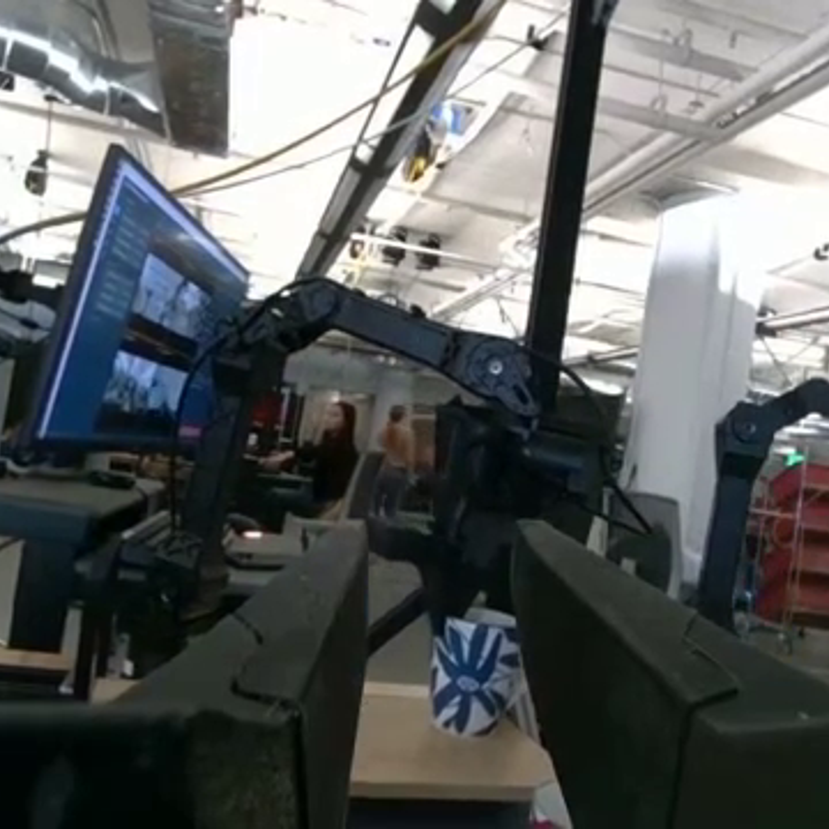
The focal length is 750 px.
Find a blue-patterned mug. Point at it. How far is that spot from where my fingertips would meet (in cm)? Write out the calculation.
Where the fingertips would meet: pixel (444, 552), depth ≈ 11.0 cm
Blue-patterned mug: pixel (473, 675), depth ≈ 66.4 cm
Ahead = object depth − fingertip depth = 66.4 − 11.0 = 55.4 cm
Right of the fingertips ≈ 7.7 cm
Down from the fingertips ≈ 20.7 cm
Total distance = √(ahead² + right² + down²) = √(55.4² + 7.7² + 20.7²) = 59.6 cm
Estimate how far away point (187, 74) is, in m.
3.23
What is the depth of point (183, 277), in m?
1.34
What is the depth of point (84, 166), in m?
4.57
